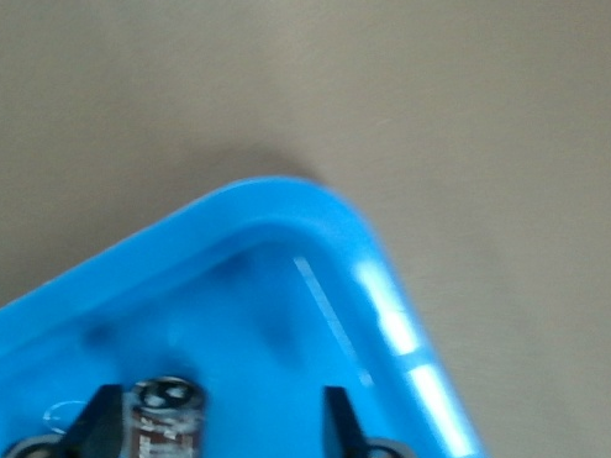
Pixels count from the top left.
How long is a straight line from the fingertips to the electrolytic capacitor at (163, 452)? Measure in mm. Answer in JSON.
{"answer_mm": 23}
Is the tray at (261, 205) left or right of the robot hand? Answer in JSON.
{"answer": "right"}
